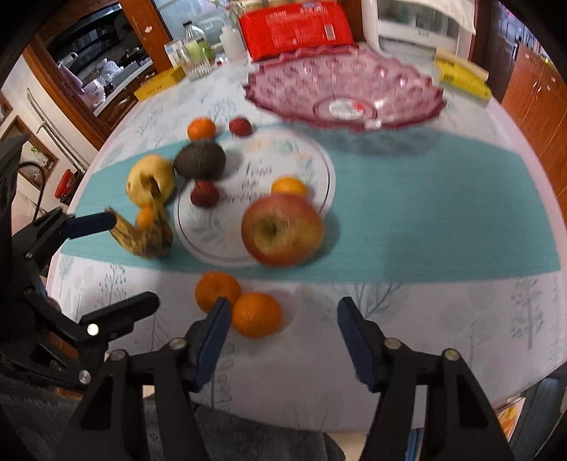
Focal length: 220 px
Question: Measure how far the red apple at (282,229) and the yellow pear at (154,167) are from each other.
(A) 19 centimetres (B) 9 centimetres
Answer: A

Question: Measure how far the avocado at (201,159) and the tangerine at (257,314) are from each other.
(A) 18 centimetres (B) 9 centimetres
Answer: A

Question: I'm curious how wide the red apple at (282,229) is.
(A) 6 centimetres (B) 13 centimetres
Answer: A

